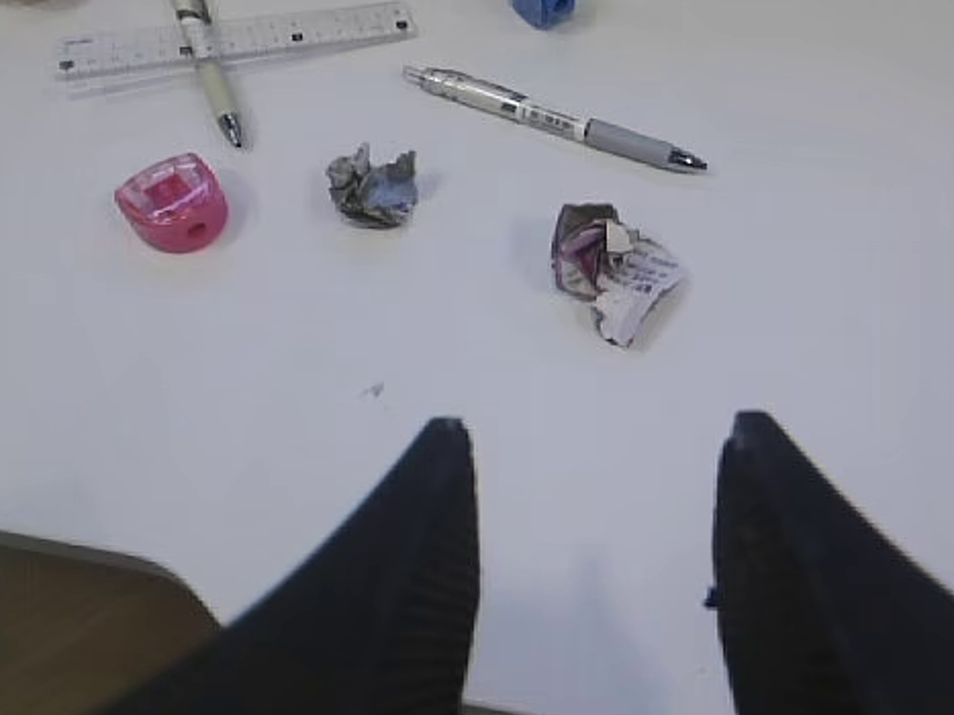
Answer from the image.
**Question:** if the hand moves 30 inches straight ahead, does it still fall short of the pen at (485, 97)
**Answer:** No.

**Question:** if the hand moves 20 inches straight ahead, does it still fall short of the pink pencil sharpener at (176, 209)
**Answer:** No.

**Question:** if the hand moves 7.4 inches straight ahead, does it still fall short of the small paper wad at (607, 266)
**Answer:** Yes.

**Question:** Sideways distance, fingertips to the pink pencil sharpener at (176, 209)?
**Answer:** 6.3 inches left.

**Question:** If I wanted my jaws lined up with the small paper wad at (607, 266), how far would I slide sideways?
**Answer:** 0.4 inches right.

